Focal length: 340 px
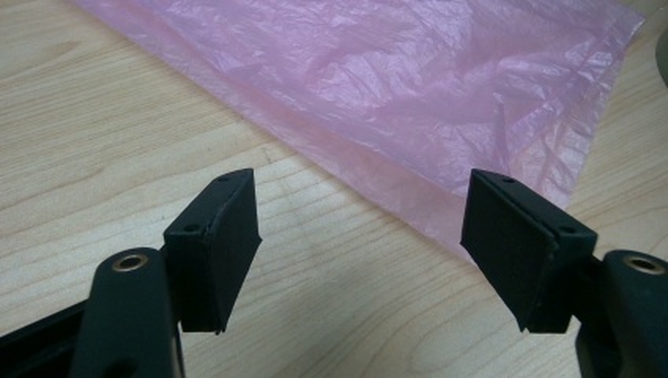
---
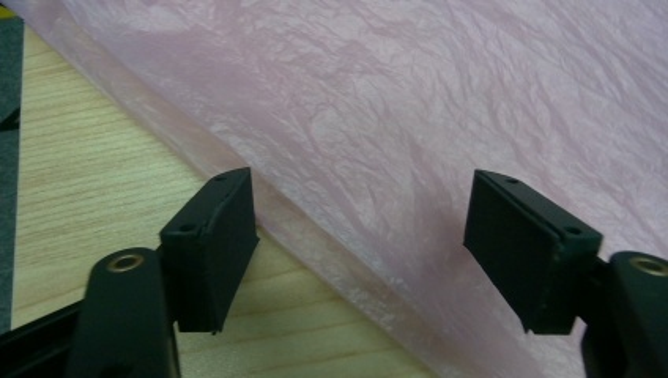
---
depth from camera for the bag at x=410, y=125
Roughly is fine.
The distance from the camera to the bag at x=410, y=125 is 138mm.

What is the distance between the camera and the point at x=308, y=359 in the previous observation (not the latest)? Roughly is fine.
Seen from the camera, the point at x=308, y=359 in the previous observation (not the latest) lies at a depth of 121mm.

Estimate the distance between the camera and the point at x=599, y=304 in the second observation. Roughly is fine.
In camera coordinates, the point at x=599, y=304 in the second observation has a depth of 66mm.

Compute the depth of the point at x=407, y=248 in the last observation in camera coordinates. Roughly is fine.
The range from the camera to the point at x=407, y=248 in the last observation is 121mm.

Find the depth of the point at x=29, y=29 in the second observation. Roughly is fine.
The camera sees the point at x=29, y=29 in the second observation at a depth of 143mm.

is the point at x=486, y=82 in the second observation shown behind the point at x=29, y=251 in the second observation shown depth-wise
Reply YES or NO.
YES

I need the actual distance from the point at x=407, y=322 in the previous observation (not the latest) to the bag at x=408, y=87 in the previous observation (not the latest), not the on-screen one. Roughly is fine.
The real-world distance between the point at x=407, y=322 in the previous observation (not the latest) and the bag at x=408, y=87 in the previous observation (not the latest) is approximately 124mm.

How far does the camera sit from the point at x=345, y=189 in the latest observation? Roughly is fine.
The range from the camera to the point at x=345, y=189 in the latest observation is 126mm.

